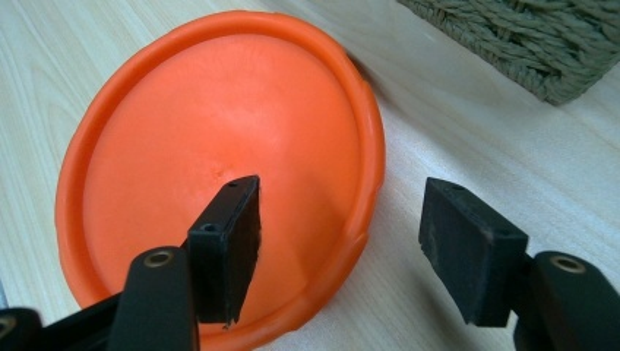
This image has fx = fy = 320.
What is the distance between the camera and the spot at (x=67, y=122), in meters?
Estimated at 0.192 meters.
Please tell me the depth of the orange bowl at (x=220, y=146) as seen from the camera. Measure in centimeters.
The depth is 14.7 centimeters.
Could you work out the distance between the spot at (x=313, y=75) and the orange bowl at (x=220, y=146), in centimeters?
Estimated: 5.4 centimeters.
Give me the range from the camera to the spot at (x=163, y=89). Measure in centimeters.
Its depth is about 15.8 centimeters.
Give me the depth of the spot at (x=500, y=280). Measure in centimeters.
I'd say 6.5 centimeters.
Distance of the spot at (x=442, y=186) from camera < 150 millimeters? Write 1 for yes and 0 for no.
1
